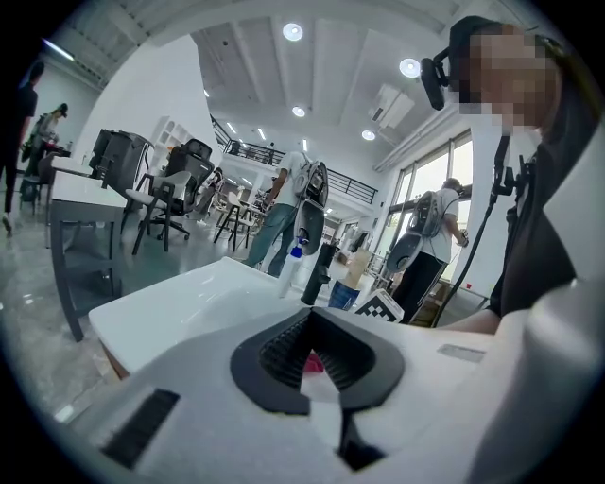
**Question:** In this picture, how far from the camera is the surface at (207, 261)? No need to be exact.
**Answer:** 1.3 metres or so.

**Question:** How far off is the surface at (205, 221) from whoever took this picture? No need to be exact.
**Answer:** Looks like 2.8 metres.

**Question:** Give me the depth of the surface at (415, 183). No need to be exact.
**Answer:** It's roughly 3.9 metres from the lens.

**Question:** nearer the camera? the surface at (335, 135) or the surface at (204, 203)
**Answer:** The surface at (204, 203), by the look of it.

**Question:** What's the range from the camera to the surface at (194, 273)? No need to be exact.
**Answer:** Around 0.3 metres.

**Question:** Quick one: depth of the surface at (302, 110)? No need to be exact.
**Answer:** Roughly 4.2 metres from the viewpoint.

